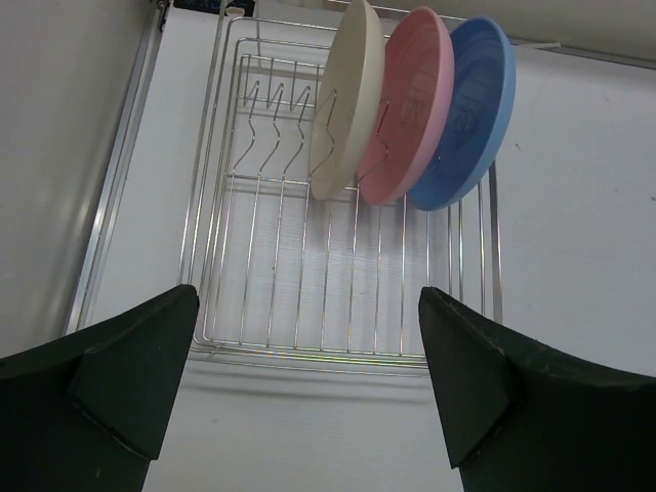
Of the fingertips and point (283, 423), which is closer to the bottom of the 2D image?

Point (283, 423) is closer to the bottom edge than the fingertips.

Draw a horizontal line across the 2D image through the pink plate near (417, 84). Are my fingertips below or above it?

The fingertips appear below the pink plate near (417, 84) in the 2D image.

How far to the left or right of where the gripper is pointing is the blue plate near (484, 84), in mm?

My estimate is 155 mm right.

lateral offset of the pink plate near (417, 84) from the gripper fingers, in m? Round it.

Roughly 0.10 m right for the pink plate near (417, 84).

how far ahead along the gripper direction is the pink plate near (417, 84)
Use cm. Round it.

Still 29 cm.

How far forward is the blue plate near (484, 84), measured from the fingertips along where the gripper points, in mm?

The blue plate near (484, 84) is 272 mm ahead.

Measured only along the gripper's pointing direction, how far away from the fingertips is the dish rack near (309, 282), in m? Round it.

0.19 m along the approach axis.

